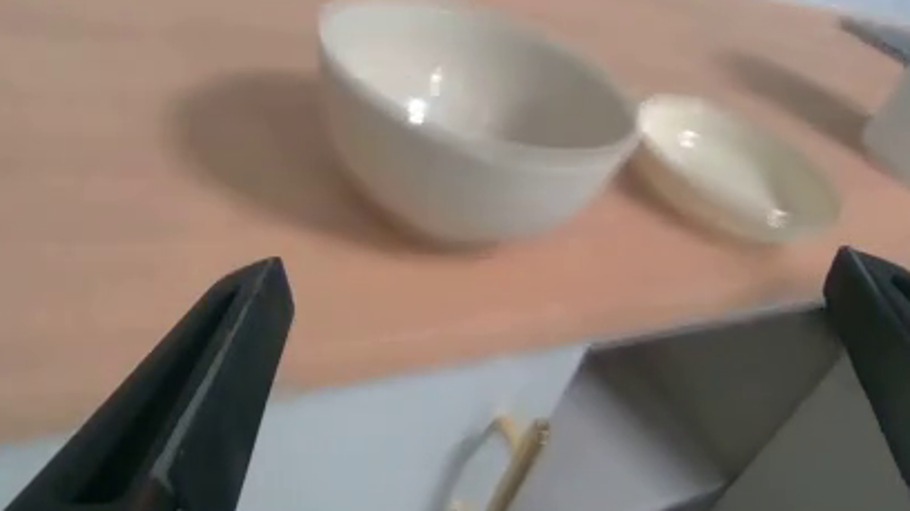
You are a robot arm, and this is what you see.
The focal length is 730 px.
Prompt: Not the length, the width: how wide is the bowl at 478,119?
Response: About 116 mm across.

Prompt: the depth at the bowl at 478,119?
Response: Estimated at 367 mm.

